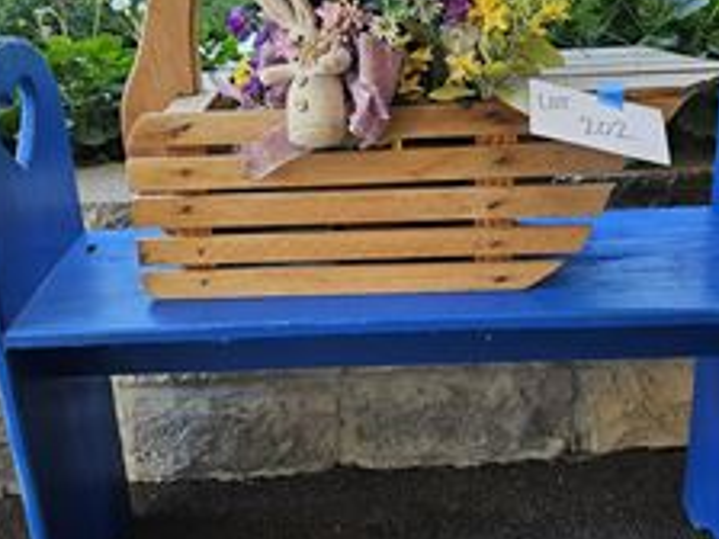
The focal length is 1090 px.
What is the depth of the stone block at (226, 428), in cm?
168.3
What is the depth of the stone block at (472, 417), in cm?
168.3
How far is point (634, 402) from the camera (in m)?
1.685
